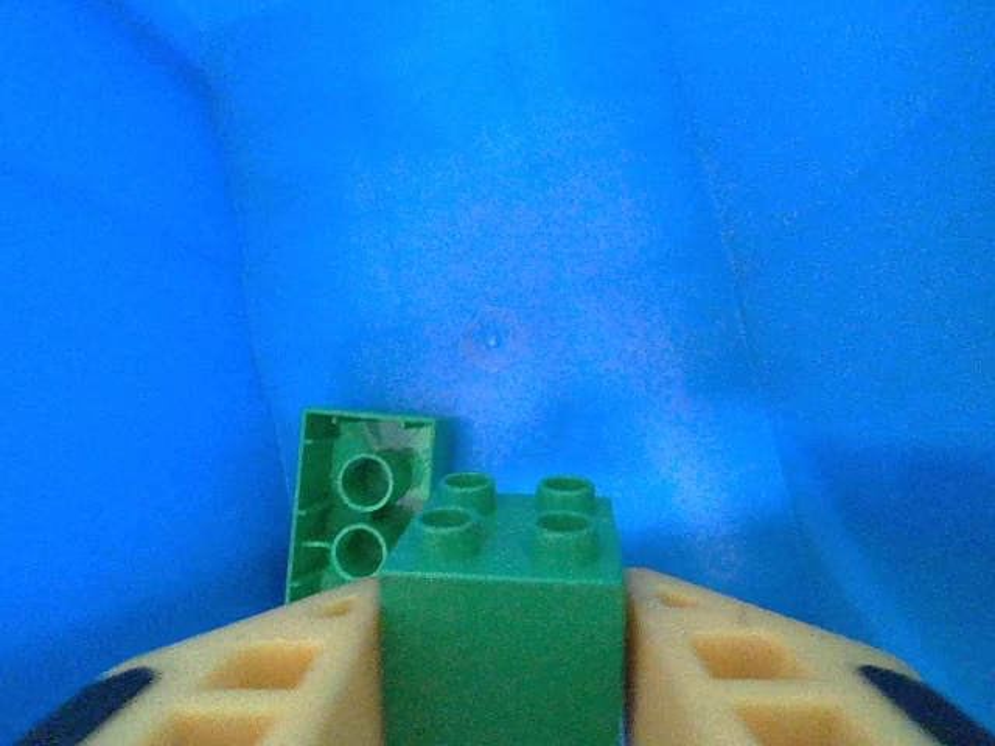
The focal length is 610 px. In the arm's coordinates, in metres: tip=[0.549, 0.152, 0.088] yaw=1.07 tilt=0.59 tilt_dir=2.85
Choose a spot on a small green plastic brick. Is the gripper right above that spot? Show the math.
Small green plastic brick: pixel (502, 586)
Going straight down, the gripper lands at: (506, 603)
Error right in the picture ≈ 0.002 m
Error up in the picture ≈ 0.007 m
Picture right, in the arm's axes = (cos(yaw), sin(yaw)) = (cos(1.07), sin(1.07)) = (0.480, 0.877)
Picture up, in the arm's axes = (-sin(yaw), cos(yaw)) = (-0.877, 0.480)
Move = error right · picture right + error up · picture up = 0.002 · (0.480, 0.877) + 0.007 · (-0.877, 0.480) = (-0.005, 0.005) m
New position = tip + move = (0.549, 0.152) + (-0.005, 0.005) = (0.544, 0.157) m
Length of the move = √((-0.005)² + 0.005²) = 0.007 m
Lined up (within 0.02 m)? 0.007 < 0.02, so yes
